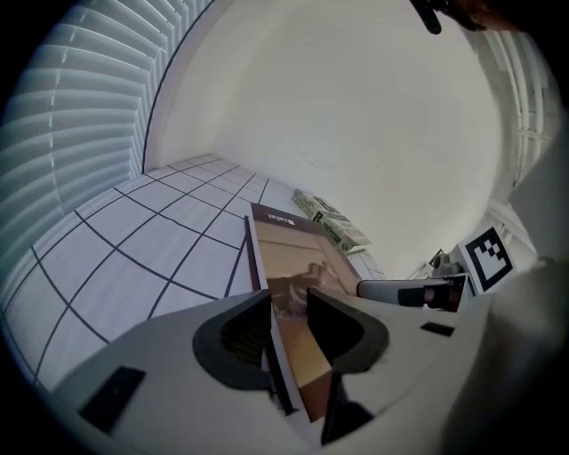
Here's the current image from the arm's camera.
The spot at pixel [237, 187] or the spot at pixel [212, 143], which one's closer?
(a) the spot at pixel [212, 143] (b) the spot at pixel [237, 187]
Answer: b
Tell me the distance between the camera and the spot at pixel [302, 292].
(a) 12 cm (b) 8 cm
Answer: a
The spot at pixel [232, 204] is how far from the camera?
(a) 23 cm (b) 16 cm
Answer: a
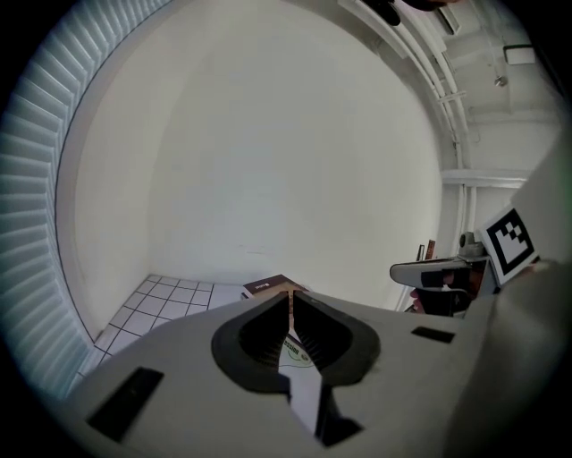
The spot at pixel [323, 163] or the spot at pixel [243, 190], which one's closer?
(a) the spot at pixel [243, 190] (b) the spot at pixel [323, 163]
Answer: a
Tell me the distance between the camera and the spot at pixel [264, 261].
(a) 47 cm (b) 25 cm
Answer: a
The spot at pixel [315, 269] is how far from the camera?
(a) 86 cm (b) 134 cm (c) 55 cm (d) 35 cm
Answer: c
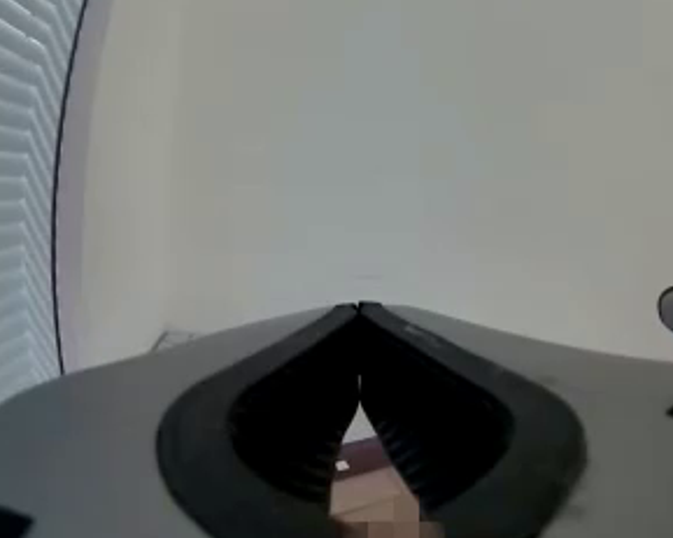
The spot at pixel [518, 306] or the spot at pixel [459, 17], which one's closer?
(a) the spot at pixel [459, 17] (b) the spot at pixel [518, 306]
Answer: a
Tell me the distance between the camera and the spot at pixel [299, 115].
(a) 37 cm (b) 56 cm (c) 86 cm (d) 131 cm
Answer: b
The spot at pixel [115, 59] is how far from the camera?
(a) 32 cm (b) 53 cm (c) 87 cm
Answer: a
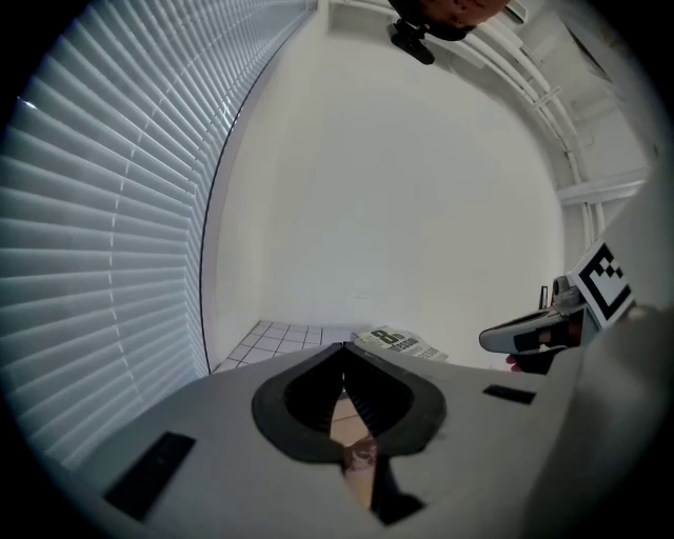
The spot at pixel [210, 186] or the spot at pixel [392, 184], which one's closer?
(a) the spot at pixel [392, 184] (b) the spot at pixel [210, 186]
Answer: b
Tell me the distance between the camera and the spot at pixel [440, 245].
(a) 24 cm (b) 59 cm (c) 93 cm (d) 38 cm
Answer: b
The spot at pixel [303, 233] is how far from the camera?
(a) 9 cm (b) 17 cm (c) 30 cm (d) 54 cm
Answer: d
